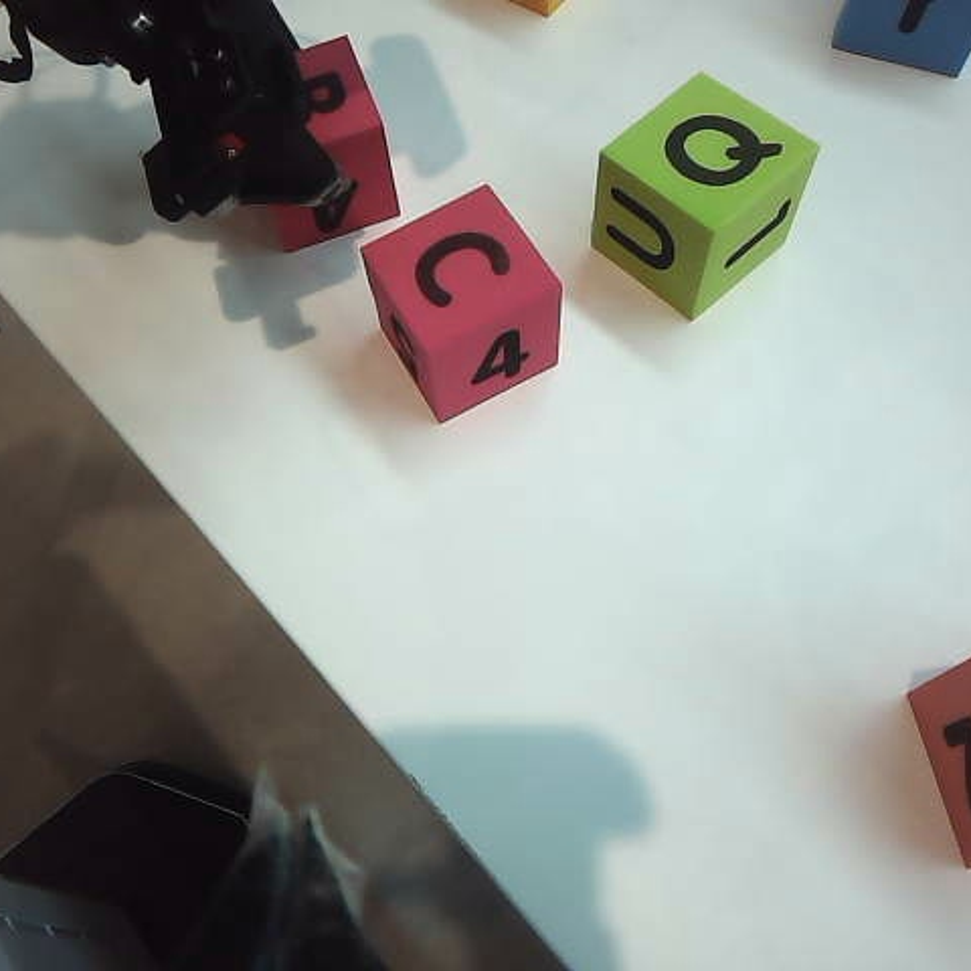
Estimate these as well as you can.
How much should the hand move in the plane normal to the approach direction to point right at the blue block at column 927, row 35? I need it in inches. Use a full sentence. The sideways and vertical offset from the gripper's axis to the blue block at column 927, row 35 is 8.6in to the right and 1.7in up.
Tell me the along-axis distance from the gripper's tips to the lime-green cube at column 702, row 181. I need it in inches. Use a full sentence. Depth-wise, along the approach, the lime-green cube at column 702, row 181 lies in front of the fingers by 10.0in.
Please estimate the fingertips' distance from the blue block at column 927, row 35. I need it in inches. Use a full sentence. Measured from the fingertips, the blue block at column 927, row 35 is 16.0in away.
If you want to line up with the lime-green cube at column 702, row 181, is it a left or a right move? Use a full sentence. For alignment with the lime-green cube at column 702, row 181, the direction of travel is right.
